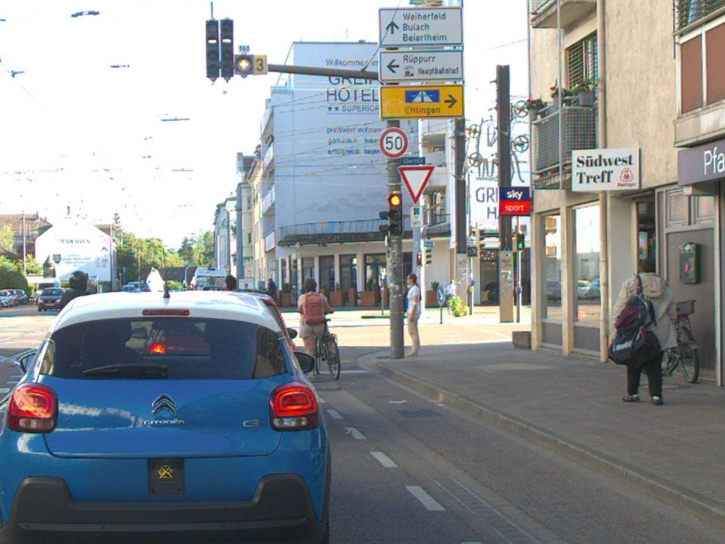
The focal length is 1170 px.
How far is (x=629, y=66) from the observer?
18.4 meters

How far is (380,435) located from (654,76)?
7.72 m

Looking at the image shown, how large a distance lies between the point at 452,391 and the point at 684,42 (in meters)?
5.16

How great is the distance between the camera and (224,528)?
5.43m

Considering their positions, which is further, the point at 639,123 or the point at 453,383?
the point at 639,123

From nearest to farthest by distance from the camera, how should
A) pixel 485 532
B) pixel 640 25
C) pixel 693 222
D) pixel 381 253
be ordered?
pixel 485 532 < pixel 693 222 < pixel 640 25 < pixel 381 253

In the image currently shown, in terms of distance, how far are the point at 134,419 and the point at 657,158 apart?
43.4ft

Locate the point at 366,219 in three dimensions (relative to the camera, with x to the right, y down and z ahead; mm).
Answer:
(247, -3174, 74579)

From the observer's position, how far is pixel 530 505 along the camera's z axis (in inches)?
330

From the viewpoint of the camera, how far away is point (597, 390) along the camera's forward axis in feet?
48.6

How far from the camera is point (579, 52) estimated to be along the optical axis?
21470 millimetres

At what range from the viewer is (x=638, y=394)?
13.6 metres

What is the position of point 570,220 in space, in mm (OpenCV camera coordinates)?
(3759, -892, 21475)

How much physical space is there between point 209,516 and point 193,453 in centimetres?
31

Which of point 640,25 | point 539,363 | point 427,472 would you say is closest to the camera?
point 427,472

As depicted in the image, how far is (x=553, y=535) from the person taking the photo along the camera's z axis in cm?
748

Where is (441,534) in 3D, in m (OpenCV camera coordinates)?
(0.50, 1.59, 7.43)

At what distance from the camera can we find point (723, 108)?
13787mm

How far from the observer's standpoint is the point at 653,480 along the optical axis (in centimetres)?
880

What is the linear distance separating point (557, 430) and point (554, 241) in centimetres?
1239

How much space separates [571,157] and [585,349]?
11.1 ft

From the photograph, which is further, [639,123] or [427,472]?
[639,123]

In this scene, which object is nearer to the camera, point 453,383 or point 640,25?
point 453,383
